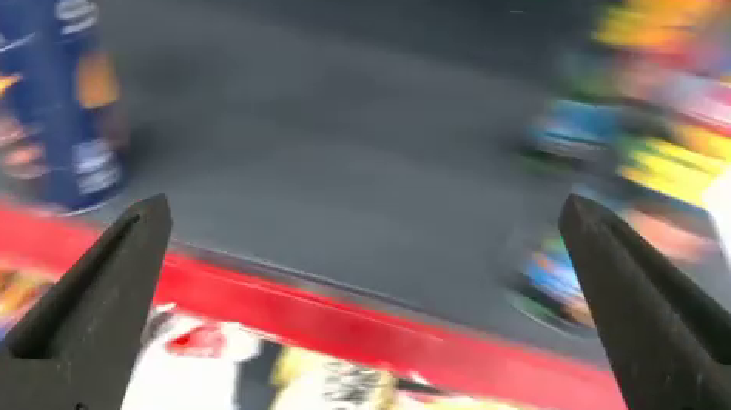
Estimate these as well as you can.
depth of the blue can @ (33, 84)
Measure in centimetres. 21.7 cm.
Would you say the surface at (239, 54) is behind the surface at (367, 305), depth-wise, from the camera's view? Answer yes or no. Yes.
farther from camera: the surface at (299, 37) or the surface at (435, 270)? The surface at (299, 37).
Let me know the depth of the surface at (566, 372). Measure in centimetres. 29.8 cm.
What is the depth value of the surface at (471, 287)? Measure in centimetres. 32.0 cm.
Estimate the camera's range to the surface at (310, 270). Measure in centimetres. 30.5 cm.
